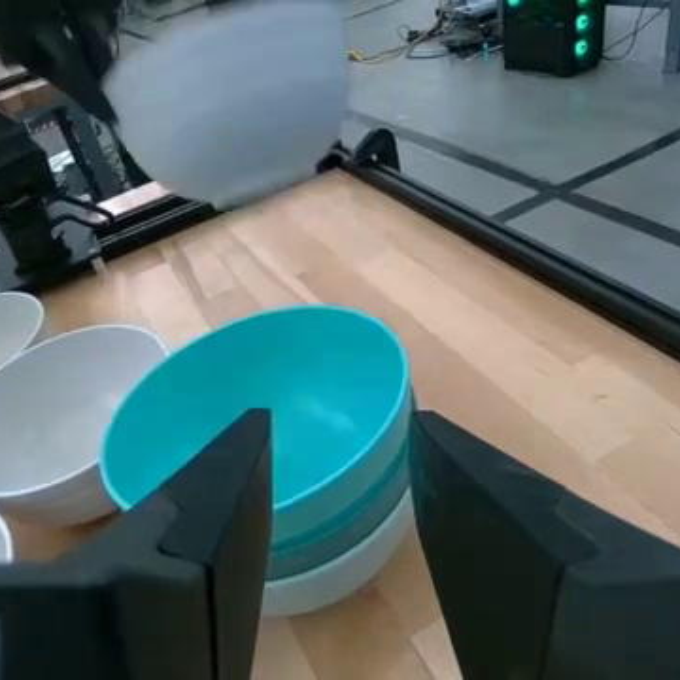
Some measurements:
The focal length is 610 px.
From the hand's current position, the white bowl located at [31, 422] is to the left.
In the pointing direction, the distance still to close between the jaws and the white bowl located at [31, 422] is twenty-nine centimetres.
